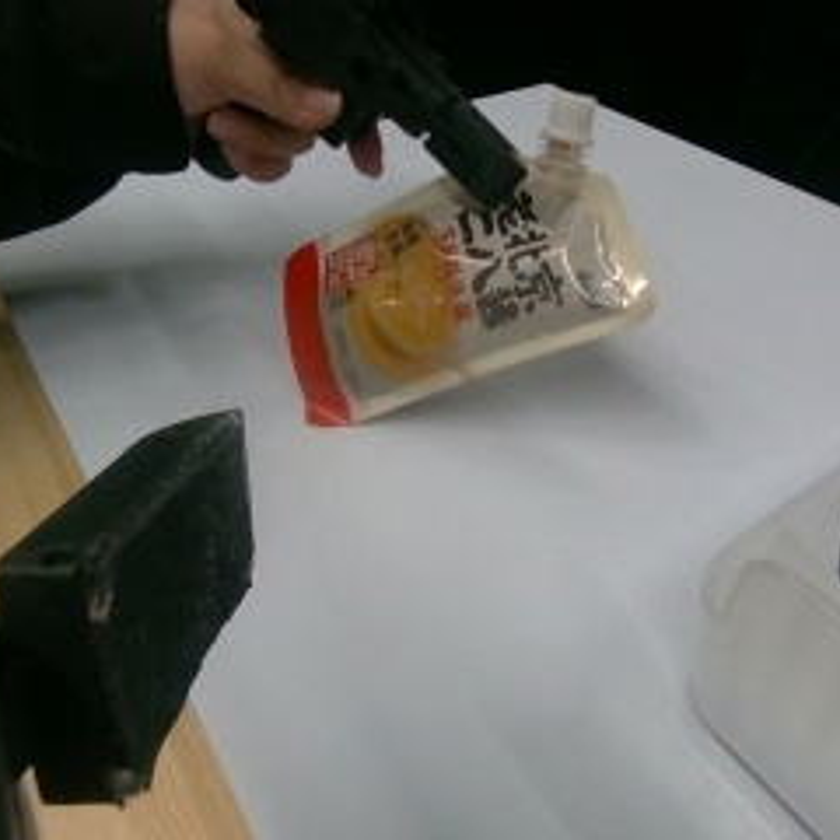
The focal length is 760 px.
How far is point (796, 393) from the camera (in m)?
0.37
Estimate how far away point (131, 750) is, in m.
0.07
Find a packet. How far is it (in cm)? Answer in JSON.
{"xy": [453, 288], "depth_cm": 32.8}
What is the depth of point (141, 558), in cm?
6.9
